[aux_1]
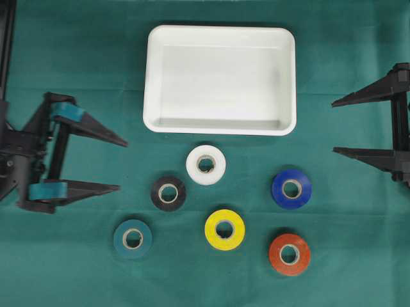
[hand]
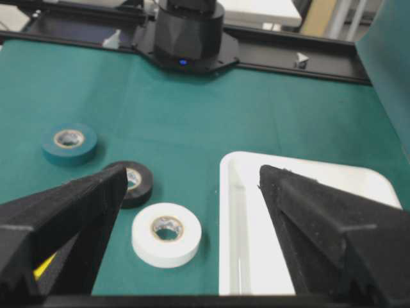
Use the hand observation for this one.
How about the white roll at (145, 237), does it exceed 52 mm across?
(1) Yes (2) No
1
